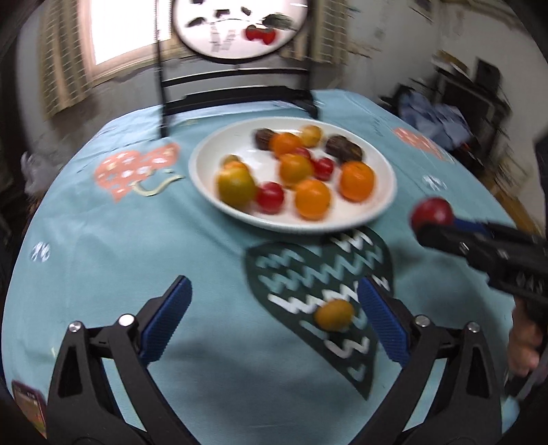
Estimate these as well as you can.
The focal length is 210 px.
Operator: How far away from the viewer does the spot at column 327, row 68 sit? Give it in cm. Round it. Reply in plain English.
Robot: In this image, the depth of the spot at column 327, row 68 is roughly 93 centimetres.
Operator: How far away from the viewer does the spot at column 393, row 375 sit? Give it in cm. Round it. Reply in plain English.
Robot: In this image, the depth of the spot at column 393, row 375 is roughly 11 centimetres.
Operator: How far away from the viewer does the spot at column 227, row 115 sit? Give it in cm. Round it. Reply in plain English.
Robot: In this image, the depth of the spot at column 227, row 115 is roughly 43 centimetres.
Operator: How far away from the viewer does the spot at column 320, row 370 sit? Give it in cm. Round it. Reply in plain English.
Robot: In this image, the depth of the spot at column 320, row 370 is roughly 12 centimetres.
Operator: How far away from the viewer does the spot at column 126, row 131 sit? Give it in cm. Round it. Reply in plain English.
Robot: In this image, the depth of the spot at column 126, row 131 is roughly 39 centimetres.
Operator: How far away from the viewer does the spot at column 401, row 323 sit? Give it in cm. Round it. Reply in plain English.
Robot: In this image, the depth of the spot at column 401, row 323 is roughly 7 centimetres.
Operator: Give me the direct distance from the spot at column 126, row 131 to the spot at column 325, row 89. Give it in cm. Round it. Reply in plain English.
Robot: The vector from the spot at column 126, row 131 to the spot at column 325, row 89 has a length of 104 centimetres.
